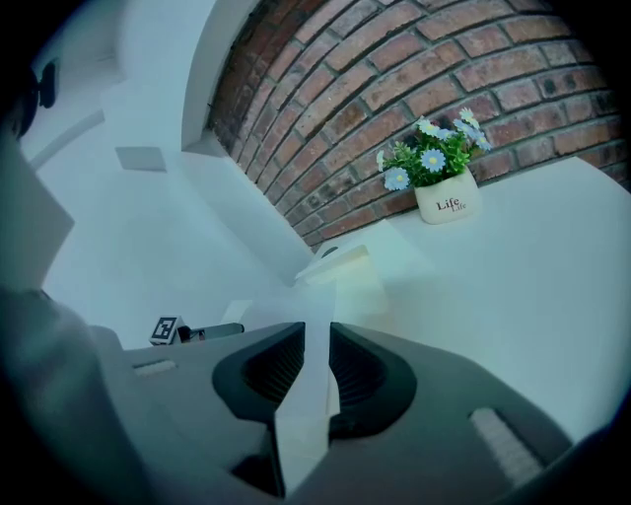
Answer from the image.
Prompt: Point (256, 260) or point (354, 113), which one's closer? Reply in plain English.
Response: Point (354, 113) is closest.

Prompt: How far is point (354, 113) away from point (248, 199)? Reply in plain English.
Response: I get 464 millimetres.

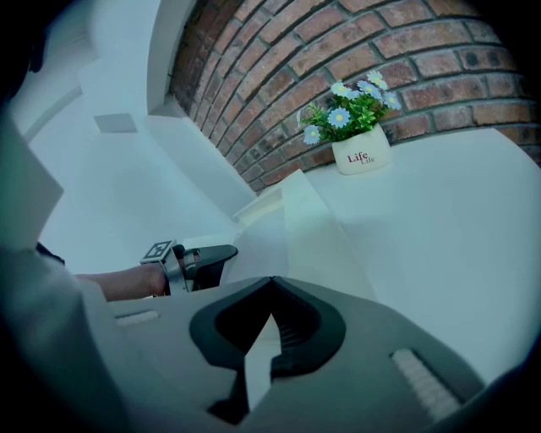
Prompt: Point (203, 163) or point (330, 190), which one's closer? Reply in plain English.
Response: Point (330, 190) is closest.

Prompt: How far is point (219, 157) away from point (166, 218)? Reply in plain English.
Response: I get 379 millimetres.

